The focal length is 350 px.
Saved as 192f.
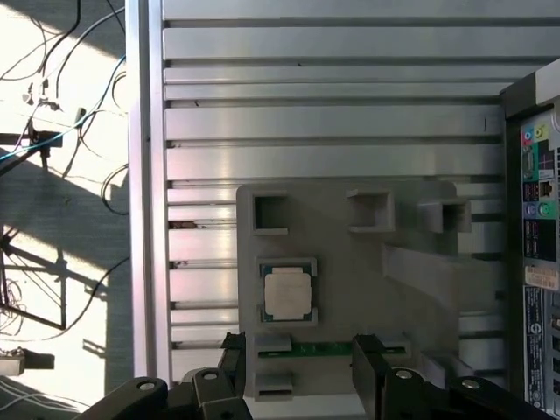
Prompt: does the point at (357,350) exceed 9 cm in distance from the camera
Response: Yes.

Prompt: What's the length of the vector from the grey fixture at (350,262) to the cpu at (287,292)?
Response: 6.9 cm.

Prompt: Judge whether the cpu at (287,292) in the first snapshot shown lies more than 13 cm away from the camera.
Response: Yes.

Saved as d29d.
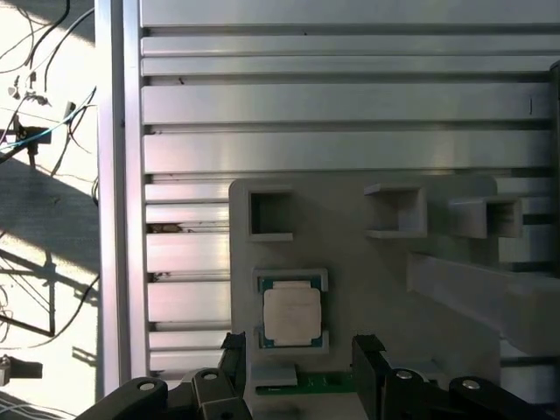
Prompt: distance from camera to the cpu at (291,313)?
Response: 25.9 cm.

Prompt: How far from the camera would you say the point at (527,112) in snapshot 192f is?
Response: 31.0 cm.

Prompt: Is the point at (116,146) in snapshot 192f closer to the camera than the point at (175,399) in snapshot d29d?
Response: No.

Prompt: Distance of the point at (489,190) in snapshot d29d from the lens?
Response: 27.9 cm.

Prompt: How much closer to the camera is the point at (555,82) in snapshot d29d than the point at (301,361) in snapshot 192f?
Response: 6.5 cm.

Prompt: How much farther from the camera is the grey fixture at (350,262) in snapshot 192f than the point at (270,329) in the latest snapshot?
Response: 7.9 cm.

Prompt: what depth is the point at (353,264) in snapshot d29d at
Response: 27.6 cm.

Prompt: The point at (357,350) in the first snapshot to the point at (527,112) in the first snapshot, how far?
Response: 29.9 cm.

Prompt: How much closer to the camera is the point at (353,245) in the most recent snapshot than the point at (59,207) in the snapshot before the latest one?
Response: 87.4 cm.

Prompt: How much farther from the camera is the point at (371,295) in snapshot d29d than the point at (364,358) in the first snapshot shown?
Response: 15.3 cm.

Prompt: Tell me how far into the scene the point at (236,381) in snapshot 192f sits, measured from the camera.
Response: 11.7 cm.

